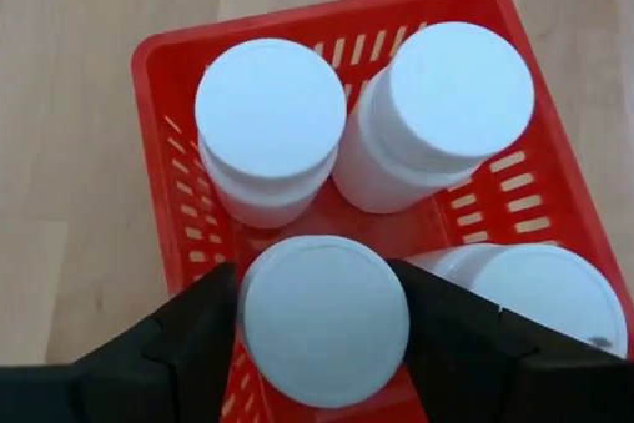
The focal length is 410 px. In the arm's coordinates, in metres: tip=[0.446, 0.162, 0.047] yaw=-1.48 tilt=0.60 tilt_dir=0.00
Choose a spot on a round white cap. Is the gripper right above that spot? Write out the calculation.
Round white cap: pixel (323, 308)
Going straight down, the gripper lands at: (307, 273)
Gap right in the picture: about -0.001 m
Gap up in the picture: about -0.009 m
Picture right, in the arm's axes = (cos(yaw), sin(yaw)) = (cos(-1.48), sin(-1.48)) = (0.091, -0.996)
Picture up, in the arm's axes = (-sin(yaw), cos(yaw)) = (0.996, 0.091)
Move = gap right * picture right + gap up * picture up = -0.001 * (0.091, -0.996) + (-0.009) * (0.996, 0.091) = (-0.009, 0.000) m
Goal = tip + move = (0.446, 0.162) + (-0.009, 0.000) = (0.437, 0.162) m
Length of the move = sqrt((-0.009)^2 + 0.000^2) = 0.009 m
Lined up (within 0.02 m)? 0.009 < 0.02, so yes
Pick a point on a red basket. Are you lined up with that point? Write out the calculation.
Red basket: pixel (523, 202)
Going straight down, the gripper lands at: (307, 273)
Gap right in the picture: about 0.069 m
Gap up in the picture: about 0.022 m
Picture right, in the arm's axes = (cos(yaw), sin(yaw)) = (cos(-1.48), sin(-1.48)) = (0.091, -0.996)
Picture up, in the arm's axes = (-sin(yaw), cos(yaw)) = (0.996, 0.091)
Move = gap right * picture right + gap up * picture up = 0.069 * (0.091, -0.996) + 0.022 * (0.996, 0.091) = (0.028, -0.067) m
Goal = tip + move = (0.446, 0.162) + (0.028, -0.067) = (0.474, 0.095) m
Length of the move = sqrt(0.028^2 + (-0.067)^2) = 0.073 m
Lined up (within 0.02 m)? 0.073 >= 0.02, so no
